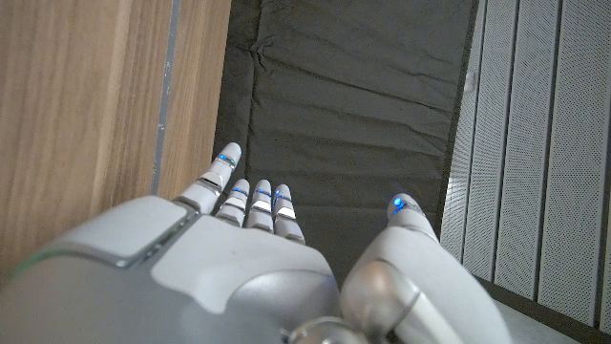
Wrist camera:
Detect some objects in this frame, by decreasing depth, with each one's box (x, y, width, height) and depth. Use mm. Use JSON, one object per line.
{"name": "perforated metal panel", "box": [440, 0, 46, 261], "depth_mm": 1533}
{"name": "perforated metal panel", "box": [463, 0, 53, 281], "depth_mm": 1351}
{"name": "perforated metal panel", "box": [495, 0, 64, 299], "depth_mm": 1159}
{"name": "black fabric sheet", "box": [215, 0, 261, 283], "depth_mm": 702}
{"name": "wooden panel", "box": [158, 0, 73, 198], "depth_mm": 328}

